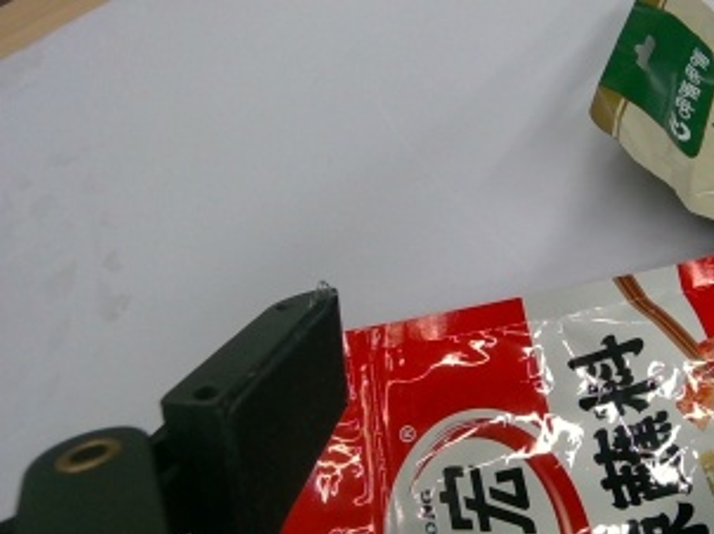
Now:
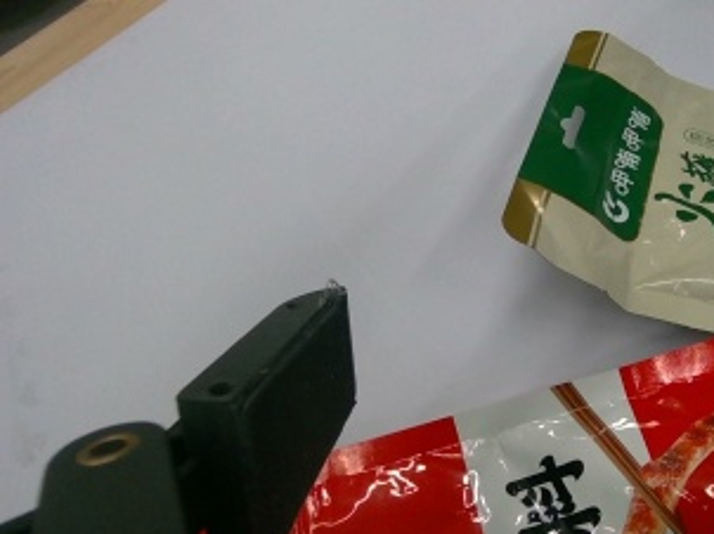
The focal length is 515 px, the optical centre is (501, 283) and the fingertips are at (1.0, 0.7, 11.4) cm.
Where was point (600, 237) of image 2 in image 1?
[668, 147]
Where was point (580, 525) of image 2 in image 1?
[637, 395]
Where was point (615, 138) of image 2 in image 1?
[679, 70]
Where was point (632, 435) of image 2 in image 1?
[689, 320]
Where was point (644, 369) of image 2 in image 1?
[700, 267]
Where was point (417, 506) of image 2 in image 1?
[484, 374]
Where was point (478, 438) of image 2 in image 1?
[543, 319]
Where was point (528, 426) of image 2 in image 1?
[590, 312]
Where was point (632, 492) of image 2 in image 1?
[688, 367]
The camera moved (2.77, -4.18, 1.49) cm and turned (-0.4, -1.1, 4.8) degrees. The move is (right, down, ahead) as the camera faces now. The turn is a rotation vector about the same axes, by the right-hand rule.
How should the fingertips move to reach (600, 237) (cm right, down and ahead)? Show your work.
Match in image 1: (668, 147)
Lens distortion: small
With the camera's turn undone = (668, 147) rotated by (0.4, 1.1, -4.8) degrees = (667, 128)
Parallax in y = 128 − 237 = -109 px
Pixels from centre = 128 − 283 = -155 px
Depth = (focal length × move down − pixels from centre × move ahead) ÷ parallax = (515 × (-4.18) − (-155) × 1.49) ÷ (-109) = (-2152.7 − (-230.95)) ÷ (-109) = -1921.75 ÷ (-109) = 17.6 cm
Right of the camera = (x − centre x) × depth ÷ focal length = (600 − 501) × 17.6 ÷ 515 = 3.4 cm
Down from the camera = (y − centre y) × depth ÷ focal length = (237 − 283) × 17.6 ÷ 515 = -1.6 cm
Offset = (right, down, depth) − fingertips = (3.4, -1.6, 17.6) − (1.0, 0.7, 11.4) = (2.4, -2.3, 6.2) cm
Would closing now pinch that exact spot? no
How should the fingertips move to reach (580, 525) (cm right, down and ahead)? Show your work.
Match in image 1: (637, 395)
Lens distortion: small
With the camera's turn undone = (637, 395) rotated by (0.4, 1.1, -4.8) degrees = (656, 380)
Parallax in y = 380 − 525 = -145 px
Pixels from centre = 380 − 283 = 97 px
Depth = (focal length × move down − pixels from centre × move ahead) ÷ parallax = (515 × (-4.18) − 97 × 1.49) ÷ (-145) = (-2152.7 − 144.53) ÷ (-145) = -2297.23 ÷ (-145) = 15.8 cm
Right of the camera = (x − centre x) × depth ÷ focal length = (580 − 501) × 15.8 ÷ 515 = 2.4 cm
Down from the camera = (y − centre y) × depth ÷ focal length = (525 − 283) × 15.8 ÷ 515 = 7.4 cm
Offset = (right, down, depth) − fingertips = (2.4, 7.4, 15.8) − (1.0, 0.7, 11.4) = (1.4, 6.7, 4.4) cm
Would closing now pinch that exact spot? no
